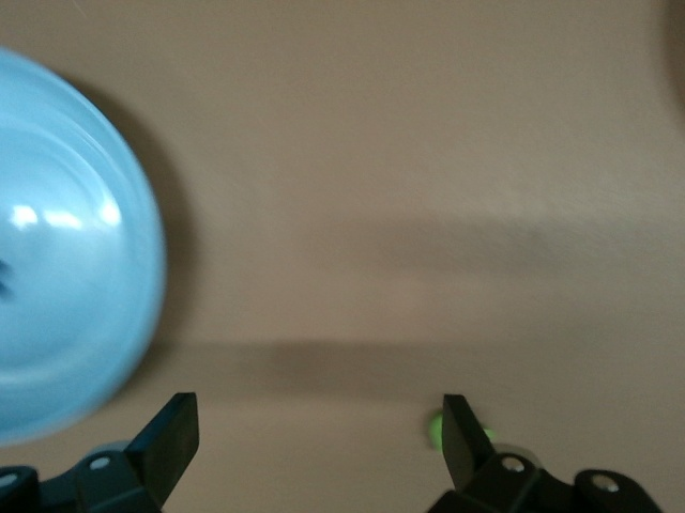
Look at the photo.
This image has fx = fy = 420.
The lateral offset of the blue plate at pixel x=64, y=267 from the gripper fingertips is 14.4 cm to the left.
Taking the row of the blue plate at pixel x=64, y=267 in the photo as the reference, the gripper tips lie below it.
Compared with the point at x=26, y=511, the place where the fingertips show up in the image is higher.
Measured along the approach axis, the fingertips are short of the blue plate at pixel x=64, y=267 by 6.6 cm.
